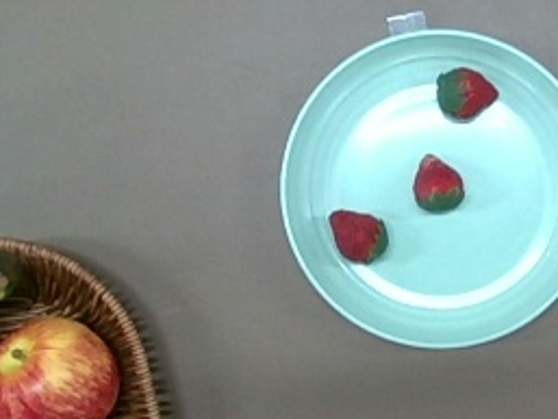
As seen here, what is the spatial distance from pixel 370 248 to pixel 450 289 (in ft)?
0.196

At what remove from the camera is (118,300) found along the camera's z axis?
0.551 m

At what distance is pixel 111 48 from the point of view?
578 millimetres

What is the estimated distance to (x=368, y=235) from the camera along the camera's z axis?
20.52 inches

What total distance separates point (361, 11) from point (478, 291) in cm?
19.5

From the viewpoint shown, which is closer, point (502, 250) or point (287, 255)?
point (502, 250)

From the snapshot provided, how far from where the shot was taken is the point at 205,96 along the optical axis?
0.567 m

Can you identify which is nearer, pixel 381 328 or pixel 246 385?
pixel 381 328

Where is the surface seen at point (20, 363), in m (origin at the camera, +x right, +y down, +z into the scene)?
(-0.149, 0.091, 0.527)

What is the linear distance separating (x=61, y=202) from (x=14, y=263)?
0.163 feet

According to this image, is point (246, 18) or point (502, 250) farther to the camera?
point (246, 18)

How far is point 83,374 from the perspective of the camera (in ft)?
1.726

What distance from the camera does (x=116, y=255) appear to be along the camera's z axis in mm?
583

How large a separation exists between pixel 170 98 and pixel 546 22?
24.7 cm

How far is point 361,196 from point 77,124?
7.57 inches

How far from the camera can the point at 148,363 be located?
580mm

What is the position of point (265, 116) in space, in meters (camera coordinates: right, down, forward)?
(-0.007, -0.060, 0.559)

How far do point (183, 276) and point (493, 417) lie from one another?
22.5 cm

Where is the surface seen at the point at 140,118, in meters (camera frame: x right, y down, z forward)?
(-0.087, -0.059, 0.576)

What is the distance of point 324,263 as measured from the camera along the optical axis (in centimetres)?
53.7

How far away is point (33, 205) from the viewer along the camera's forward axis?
0.593 m
